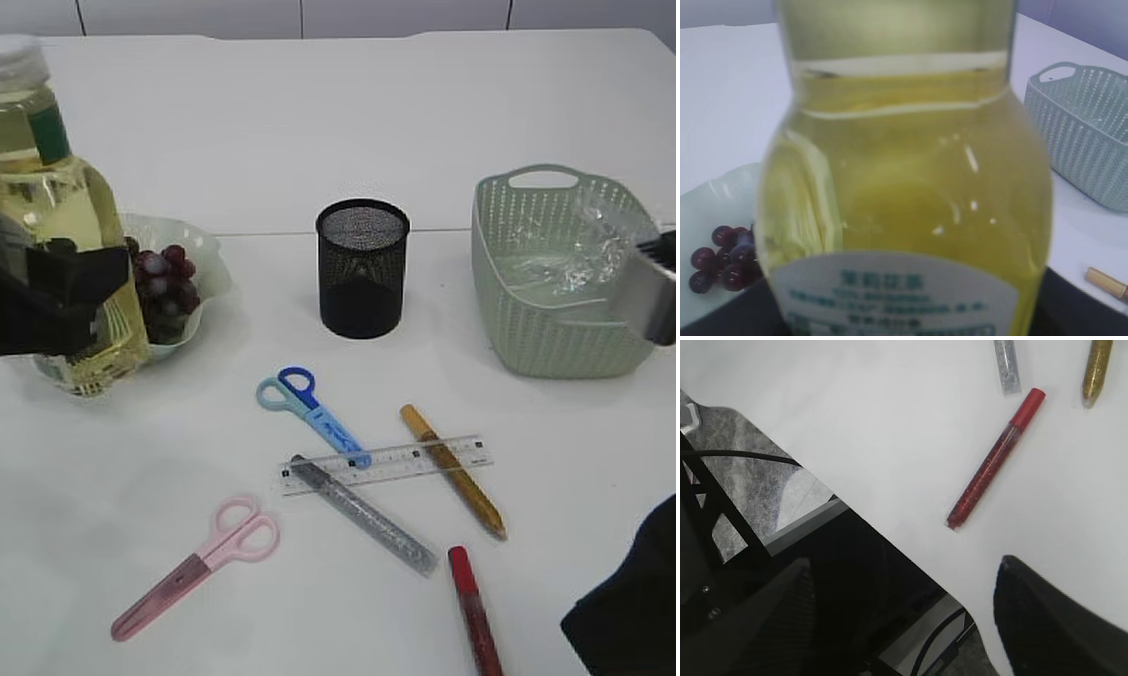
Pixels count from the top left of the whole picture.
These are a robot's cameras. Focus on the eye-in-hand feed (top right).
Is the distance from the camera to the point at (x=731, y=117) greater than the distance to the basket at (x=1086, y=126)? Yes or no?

yes

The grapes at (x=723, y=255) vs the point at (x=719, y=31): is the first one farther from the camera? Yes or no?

no

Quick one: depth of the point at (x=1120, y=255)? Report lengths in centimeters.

34.7

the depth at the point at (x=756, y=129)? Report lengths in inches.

19.6

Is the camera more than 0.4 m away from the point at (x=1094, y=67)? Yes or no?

yes

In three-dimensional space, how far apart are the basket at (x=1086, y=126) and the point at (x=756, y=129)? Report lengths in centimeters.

42.7

